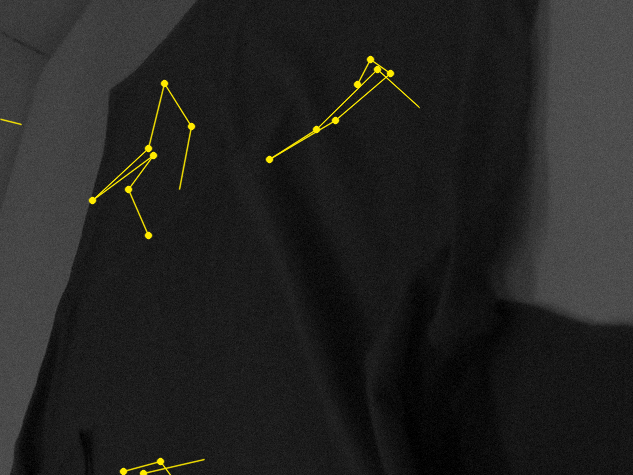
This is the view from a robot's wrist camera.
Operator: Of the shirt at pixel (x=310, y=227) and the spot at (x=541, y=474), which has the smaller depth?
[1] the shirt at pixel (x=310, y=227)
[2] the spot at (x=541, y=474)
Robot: 2
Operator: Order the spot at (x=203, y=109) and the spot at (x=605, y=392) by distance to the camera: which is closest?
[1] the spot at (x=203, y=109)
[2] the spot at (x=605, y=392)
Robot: 2
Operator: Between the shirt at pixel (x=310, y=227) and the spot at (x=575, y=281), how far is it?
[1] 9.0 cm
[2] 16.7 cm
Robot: 2
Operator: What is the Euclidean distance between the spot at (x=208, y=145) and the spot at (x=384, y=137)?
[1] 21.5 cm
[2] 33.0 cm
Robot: 1
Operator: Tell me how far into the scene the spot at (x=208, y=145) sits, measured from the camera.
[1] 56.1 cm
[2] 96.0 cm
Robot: 1
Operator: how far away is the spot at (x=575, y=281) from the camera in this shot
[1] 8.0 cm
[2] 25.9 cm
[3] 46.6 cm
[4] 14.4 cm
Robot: 2
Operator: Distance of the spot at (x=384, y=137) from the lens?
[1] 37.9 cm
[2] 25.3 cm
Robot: 1
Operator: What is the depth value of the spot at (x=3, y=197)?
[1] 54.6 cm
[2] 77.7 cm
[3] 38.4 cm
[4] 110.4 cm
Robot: 4
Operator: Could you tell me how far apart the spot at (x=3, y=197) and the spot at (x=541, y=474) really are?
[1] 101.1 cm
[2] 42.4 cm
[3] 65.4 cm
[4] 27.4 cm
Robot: 1
